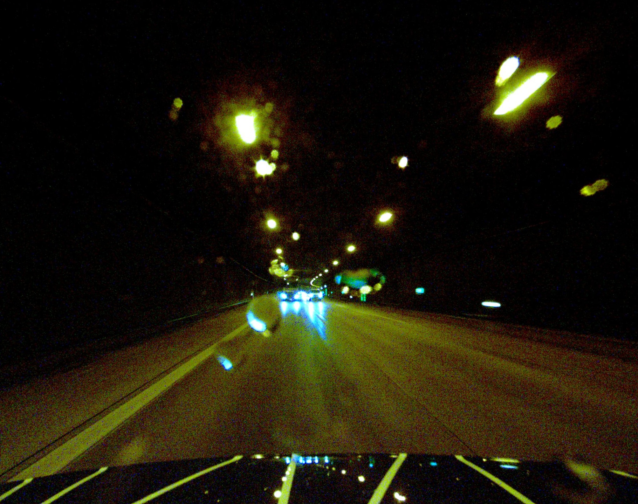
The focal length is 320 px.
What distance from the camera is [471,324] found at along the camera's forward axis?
14480 mm

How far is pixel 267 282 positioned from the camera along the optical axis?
225ft

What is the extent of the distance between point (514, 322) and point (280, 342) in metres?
10.4

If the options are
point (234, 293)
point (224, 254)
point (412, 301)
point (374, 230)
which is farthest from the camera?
point (234, 293)

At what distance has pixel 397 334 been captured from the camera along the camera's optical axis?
11418 millimetres

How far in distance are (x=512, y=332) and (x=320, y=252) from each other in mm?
23054

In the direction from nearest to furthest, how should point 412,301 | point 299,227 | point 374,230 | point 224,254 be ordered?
1. point 299,227
2. point 374,230
3. point 224,254
4. point 412,301

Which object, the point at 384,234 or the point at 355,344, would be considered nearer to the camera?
the point at 355,344

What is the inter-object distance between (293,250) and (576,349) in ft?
82.9

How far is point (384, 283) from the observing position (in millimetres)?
36270

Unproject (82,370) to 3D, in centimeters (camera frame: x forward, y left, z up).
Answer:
(654, 533, -262)

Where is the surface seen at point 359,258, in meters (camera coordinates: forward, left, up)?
(38.25, -4.66, -0.80)

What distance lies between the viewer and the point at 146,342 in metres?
9.88

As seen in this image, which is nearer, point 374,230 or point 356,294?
point 374,230

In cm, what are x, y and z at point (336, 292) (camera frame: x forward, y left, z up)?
(7836, -415, -1012)

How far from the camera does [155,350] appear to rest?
8.72 meters

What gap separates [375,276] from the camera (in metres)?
40.6

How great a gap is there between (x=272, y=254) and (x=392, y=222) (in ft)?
56.0

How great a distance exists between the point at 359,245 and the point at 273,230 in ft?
31.4

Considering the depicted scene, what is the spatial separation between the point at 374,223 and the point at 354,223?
4.13 feet

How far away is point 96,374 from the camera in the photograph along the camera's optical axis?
620 cm

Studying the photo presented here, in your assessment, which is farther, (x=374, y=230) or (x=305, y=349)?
(x=374, y=230)

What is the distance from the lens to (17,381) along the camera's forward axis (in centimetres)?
528
